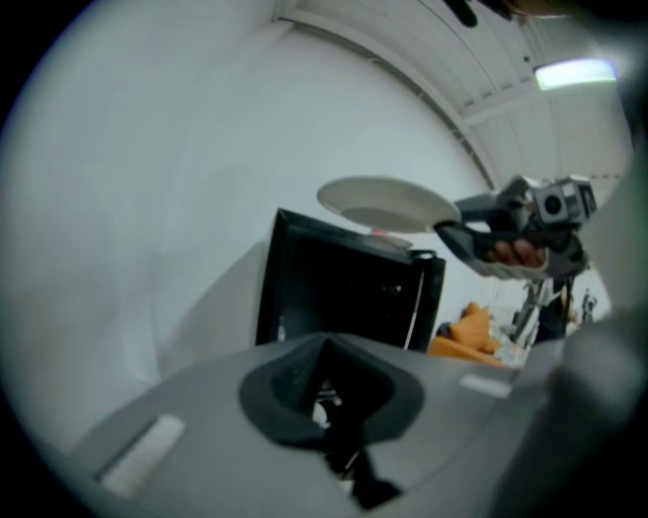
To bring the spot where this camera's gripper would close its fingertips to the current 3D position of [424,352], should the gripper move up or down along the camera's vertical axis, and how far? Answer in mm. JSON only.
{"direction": "down", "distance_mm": 187}

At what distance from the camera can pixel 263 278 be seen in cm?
20.6

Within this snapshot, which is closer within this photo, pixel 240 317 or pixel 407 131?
pixel 240 317

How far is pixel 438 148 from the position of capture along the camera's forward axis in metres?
0.994

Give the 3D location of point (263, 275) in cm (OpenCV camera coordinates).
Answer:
(-8.8, 2.3, 20.7)

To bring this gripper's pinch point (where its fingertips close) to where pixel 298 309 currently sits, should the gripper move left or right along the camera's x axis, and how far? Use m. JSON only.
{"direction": "left", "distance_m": 0.108}

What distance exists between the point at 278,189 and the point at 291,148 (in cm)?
20.2

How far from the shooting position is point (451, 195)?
40.87 inches

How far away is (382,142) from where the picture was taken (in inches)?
28.93

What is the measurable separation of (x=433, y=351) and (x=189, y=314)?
161.3 centimetres

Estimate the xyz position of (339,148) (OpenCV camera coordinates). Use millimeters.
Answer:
(68, -535, 635)

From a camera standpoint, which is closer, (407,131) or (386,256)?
(386,256)

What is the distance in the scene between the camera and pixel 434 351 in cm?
98.7

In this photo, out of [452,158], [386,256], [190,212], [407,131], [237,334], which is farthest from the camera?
[452,158]

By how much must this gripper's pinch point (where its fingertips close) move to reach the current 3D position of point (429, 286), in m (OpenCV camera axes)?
(0.244, 0.013, 0.214)

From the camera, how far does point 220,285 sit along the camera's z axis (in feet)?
1.584

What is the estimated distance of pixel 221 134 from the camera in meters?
0.427

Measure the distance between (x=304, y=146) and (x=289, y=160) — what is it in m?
0.106

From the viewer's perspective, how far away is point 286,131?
1.751ft

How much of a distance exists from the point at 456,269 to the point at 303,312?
4.382 ft

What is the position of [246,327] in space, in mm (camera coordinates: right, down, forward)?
(-301, 260, 517)

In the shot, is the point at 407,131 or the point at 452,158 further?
the point at 452,158

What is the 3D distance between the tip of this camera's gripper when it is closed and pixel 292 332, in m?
0.493

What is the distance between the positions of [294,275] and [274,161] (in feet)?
1.505

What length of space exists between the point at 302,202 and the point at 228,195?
28.2 cm

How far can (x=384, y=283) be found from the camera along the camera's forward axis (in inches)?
15.27

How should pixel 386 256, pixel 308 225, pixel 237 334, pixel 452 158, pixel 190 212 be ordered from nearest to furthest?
pixel 308 225 → pixel 386 256 → pixel 190 212 → pixel 237 334 → pixel 452 158
